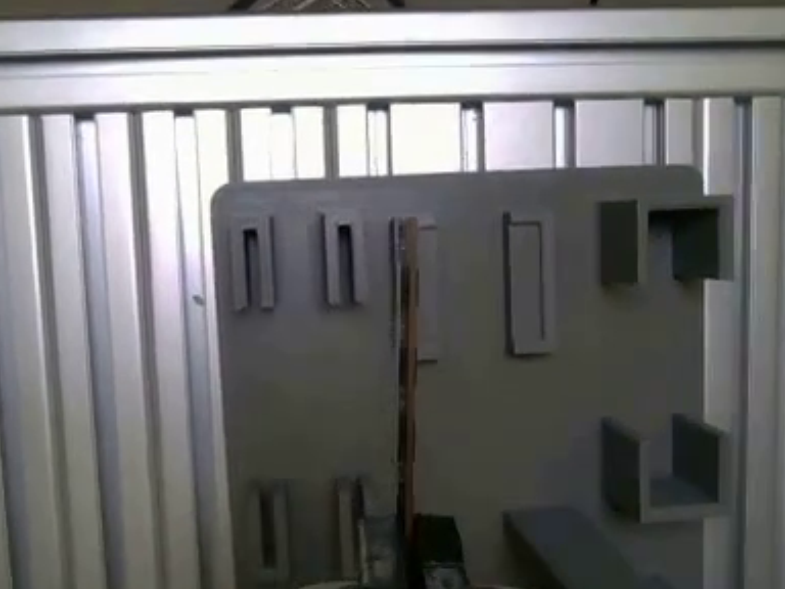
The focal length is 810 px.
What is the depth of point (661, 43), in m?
0.340
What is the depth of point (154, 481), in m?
0.342
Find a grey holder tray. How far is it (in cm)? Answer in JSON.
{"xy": [559, 320], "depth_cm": 33.9}
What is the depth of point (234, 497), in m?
0.336
